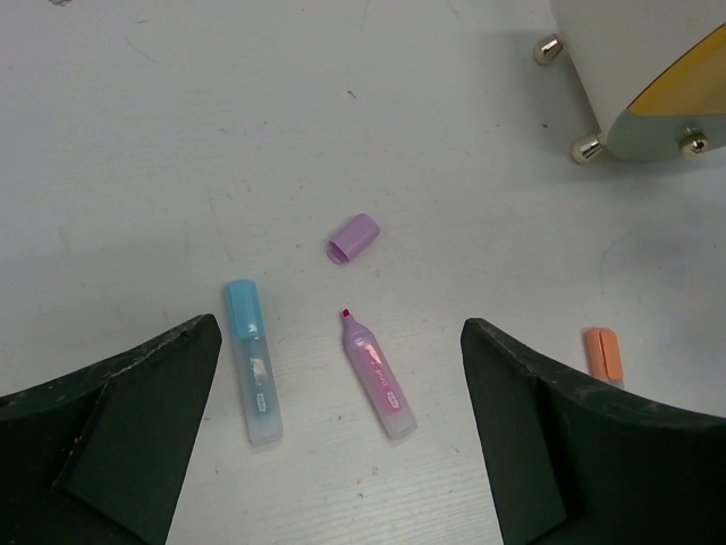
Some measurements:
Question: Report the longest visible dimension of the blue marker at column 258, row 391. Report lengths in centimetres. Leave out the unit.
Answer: 11.7

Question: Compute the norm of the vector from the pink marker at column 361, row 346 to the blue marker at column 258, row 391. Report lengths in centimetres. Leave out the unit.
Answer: 8.2

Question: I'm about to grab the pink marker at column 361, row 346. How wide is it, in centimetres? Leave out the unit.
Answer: 2.4

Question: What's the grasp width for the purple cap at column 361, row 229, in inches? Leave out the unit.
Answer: 0.9

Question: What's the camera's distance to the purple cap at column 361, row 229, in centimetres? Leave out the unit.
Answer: 36.1

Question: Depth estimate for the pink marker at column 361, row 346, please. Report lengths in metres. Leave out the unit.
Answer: 0.337

